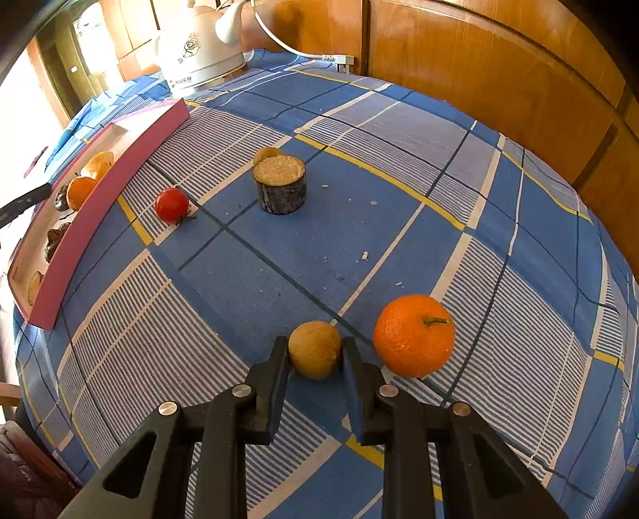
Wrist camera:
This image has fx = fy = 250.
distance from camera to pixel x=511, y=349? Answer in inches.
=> Roughly 4.4 in
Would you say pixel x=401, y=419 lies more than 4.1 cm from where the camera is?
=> Yes
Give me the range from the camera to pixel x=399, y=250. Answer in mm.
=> Roughly 143 mm
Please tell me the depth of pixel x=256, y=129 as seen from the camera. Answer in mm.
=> Roughly 203 mm
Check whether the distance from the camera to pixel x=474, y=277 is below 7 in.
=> Yes
